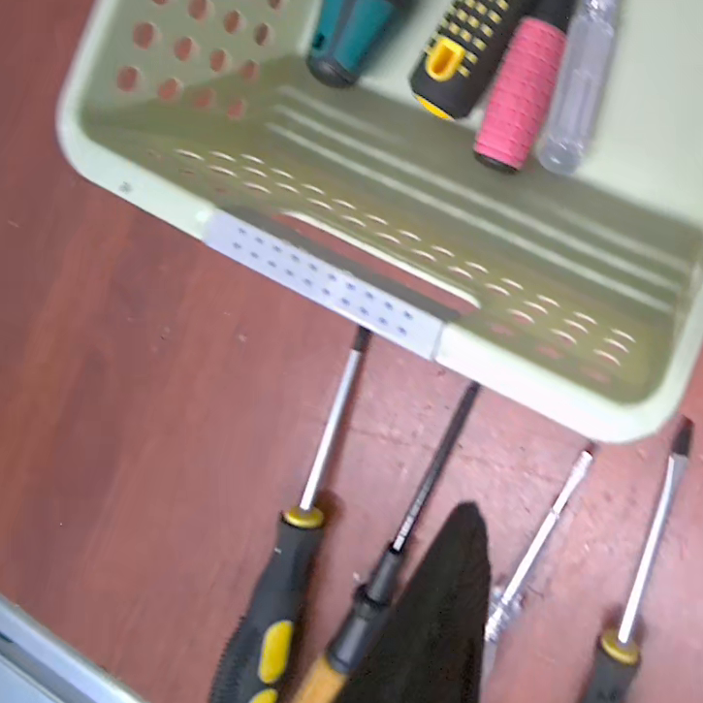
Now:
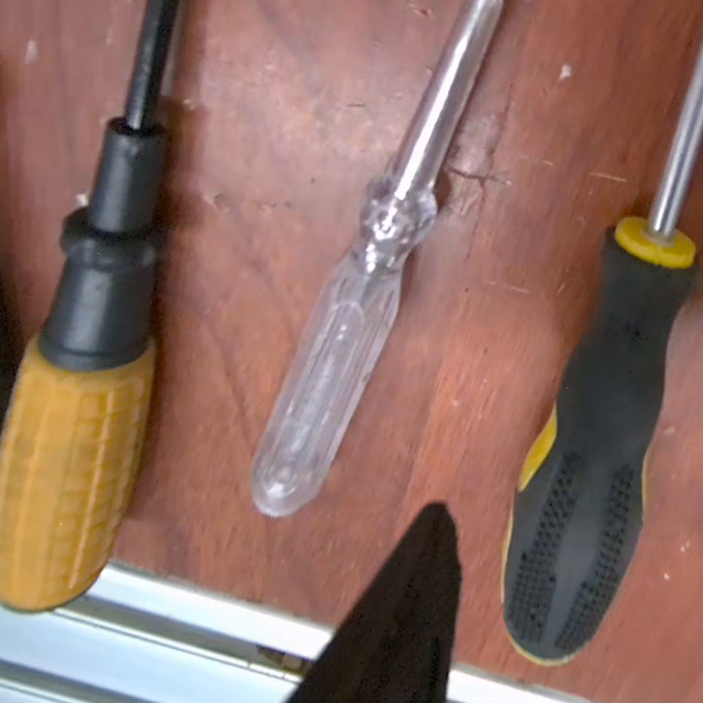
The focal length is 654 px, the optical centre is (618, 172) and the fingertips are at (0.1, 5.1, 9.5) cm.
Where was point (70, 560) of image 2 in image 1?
out of view
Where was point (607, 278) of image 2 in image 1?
[596, 667]
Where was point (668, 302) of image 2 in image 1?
[625, 682]
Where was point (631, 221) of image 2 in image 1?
[610, 632]
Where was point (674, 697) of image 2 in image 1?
out of view
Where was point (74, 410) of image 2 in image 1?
[333, 695]
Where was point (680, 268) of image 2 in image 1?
[631, 663]
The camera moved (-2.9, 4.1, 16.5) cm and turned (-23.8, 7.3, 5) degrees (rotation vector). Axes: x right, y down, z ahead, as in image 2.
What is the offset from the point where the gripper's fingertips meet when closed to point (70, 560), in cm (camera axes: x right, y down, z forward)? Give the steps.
Match in image 1: out of view, so can't triangulate
Depth: about 12.8 cm
Right of the camera: about -10.7 cm
Down from the camera: about 7.1 cm
Offset = (right, down, depth) - fingertips = (-10.7, 7.1, 12.8) - (0.1, 5.1, 9.5) = (-10.8, 2.0, 3.3) cm
If I closed now, would that point be between the fingertips? no
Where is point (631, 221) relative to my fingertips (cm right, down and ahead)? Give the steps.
Match in image 1: (610, 632)
Lens distortion: small, but non-square pixels can throw off triangulation
Depth: about 11.6 cm
Right of the camera = (x - centre x) * depth / focal length = (631 - 618) * 11.6 / 654 = 0.2 cm
Down from the camera = (y - centre y) * depth / focal length = (221 - 172) * 11.6 / 654 = 0.9 cm
Offset = (right, down, depth) - fingertips = (0.2, 0.9, 11.6) - (0.1, 5.1, 9.5) = (0.1, -4.2, 2.1) cm
If I closed now, would that point be between the fingertips? no
